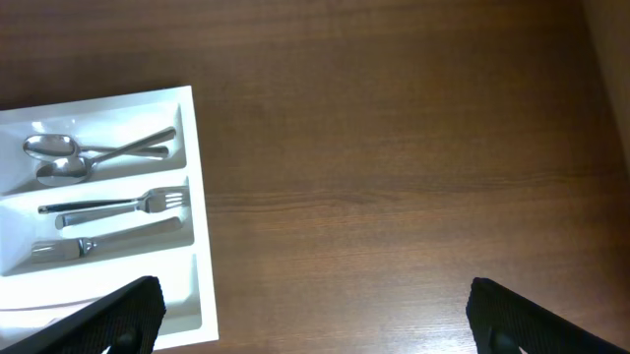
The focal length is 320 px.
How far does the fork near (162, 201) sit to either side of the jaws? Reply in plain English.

The left-right offset of the fork near (162, 201) with respect to the end effector is 0.214m to the left.

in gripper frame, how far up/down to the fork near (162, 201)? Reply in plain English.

For the arm to point straight at the fork near (162, 201), its up/down shift in the tool frame is 0.149m down.

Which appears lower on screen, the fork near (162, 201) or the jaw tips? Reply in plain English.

In the picture, the jaw tips appear lower than the fork near (162, 201).

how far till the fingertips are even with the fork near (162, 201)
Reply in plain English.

The fingertips would come level with the fork near (162, 201) after a forward move of 0.322m.

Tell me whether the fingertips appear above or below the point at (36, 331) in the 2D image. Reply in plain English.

In the 2D image, the fingertips are above the point at (36, 331).

